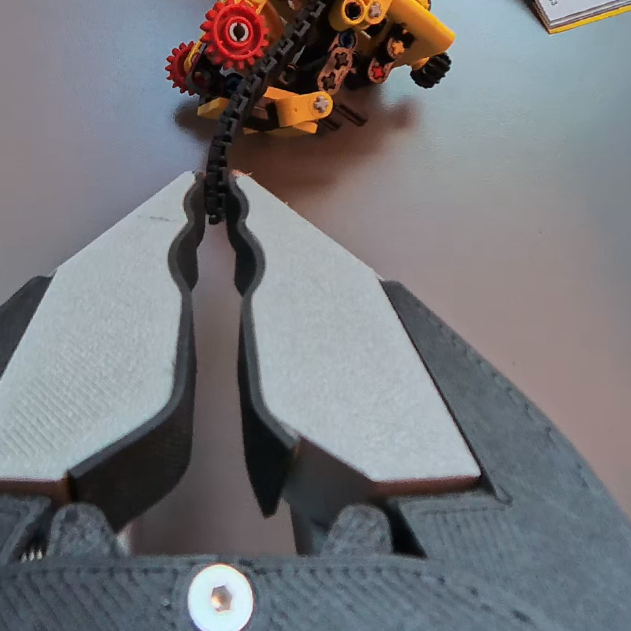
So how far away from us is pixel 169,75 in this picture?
7.3 inches or so.
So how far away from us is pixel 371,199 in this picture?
7.3 inches or so.
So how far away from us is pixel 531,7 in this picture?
8.5 inches or so.
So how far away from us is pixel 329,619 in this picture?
2.2 inches or so.
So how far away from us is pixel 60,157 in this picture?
6.7 inches or so.
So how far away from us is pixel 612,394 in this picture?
7.2 inches or so.
